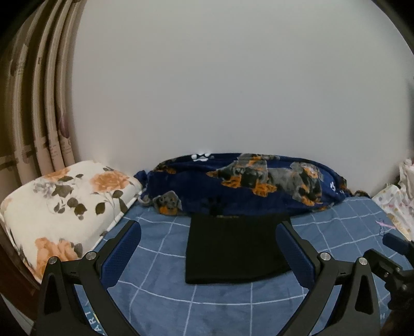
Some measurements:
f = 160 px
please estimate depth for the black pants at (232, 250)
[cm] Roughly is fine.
35
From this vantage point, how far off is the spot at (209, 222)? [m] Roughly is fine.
0.45
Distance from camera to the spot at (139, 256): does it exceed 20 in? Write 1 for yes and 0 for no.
0
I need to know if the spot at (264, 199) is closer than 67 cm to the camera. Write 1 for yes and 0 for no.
1
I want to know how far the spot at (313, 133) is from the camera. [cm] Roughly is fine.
54
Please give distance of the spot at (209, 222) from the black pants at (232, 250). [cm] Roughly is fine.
12
